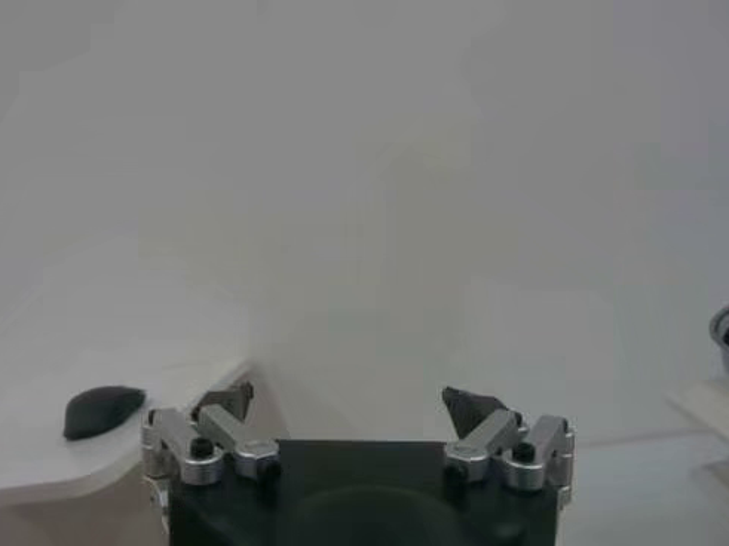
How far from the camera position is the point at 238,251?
0.686 m

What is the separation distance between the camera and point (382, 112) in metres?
0.638

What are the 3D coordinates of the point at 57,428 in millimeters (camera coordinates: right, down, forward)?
(-363, 183, 548)

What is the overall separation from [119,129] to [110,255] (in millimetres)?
184

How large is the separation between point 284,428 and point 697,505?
0.501 metres

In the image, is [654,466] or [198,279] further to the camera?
[198,279]

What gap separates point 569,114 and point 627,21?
120 millimetres

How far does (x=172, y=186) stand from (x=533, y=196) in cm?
49.1

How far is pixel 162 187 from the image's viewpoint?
0.682m

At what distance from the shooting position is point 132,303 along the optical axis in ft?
2.342

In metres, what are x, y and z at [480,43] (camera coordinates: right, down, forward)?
(0.142, -0.284, 0.615)

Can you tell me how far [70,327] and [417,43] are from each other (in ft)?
2.149

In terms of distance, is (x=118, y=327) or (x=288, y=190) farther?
(x=118, y=327)

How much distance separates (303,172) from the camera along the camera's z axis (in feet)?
2.165

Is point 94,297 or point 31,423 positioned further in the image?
point 94,297

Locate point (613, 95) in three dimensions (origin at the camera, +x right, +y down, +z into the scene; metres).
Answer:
(0.301, -0.215, 0.611)

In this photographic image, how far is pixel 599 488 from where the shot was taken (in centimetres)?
57.5

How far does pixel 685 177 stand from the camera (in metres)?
0.617

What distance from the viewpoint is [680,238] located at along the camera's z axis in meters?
0.627

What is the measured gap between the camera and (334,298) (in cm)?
68.1

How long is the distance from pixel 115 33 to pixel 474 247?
0.571 meters
